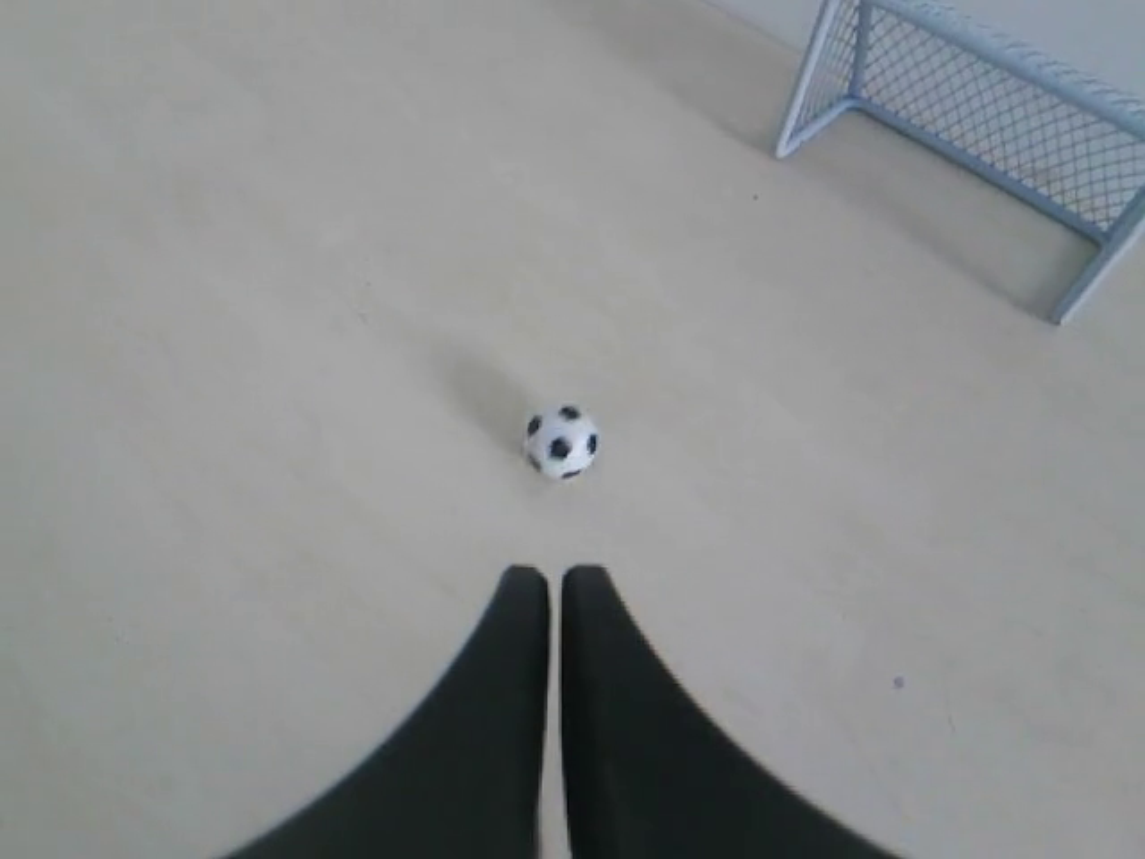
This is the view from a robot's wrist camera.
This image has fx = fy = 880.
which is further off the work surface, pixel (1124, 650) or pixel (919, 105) pixel (919, 105)
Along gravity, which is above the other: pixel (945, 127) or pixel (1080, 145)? pixel (1080, 145)
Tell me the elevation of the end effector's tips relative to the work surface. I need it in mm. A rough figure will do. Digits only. 262
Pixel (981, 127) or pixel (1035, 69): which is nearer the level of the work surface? pixel (981, 127)
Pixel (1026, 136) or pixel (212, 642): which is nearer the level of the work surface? pixel (212, 642)
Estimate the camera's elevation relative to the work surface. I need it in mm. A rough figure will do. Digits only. 378
